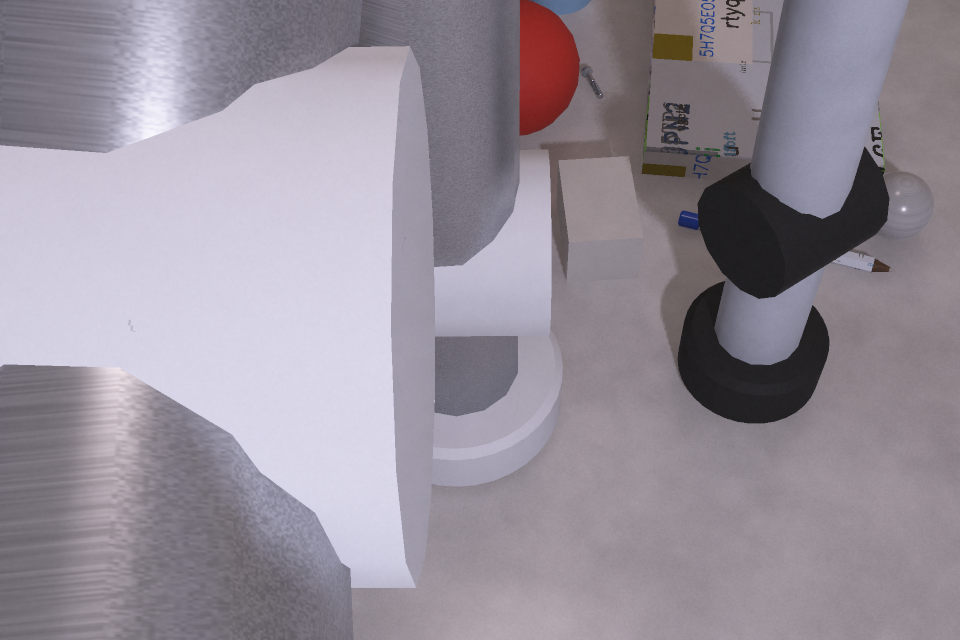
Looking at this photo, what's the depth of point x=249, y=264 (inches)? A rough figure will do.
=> 6 inches
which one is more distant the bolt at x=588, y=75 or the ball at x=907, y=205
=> the bolt
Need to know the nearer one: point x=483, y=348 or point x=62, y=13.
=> point x=62, y=13
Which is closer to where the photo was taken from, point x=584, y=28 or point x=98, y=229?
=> point x=98, y=229
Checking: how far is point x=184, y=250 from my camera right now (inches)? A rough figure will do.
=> 6 inches
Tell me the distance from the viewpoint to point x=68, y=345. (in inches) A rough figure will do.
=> 6 inches
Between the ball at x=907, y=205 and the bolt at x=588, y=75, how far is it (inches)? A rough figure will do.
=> 9 inches
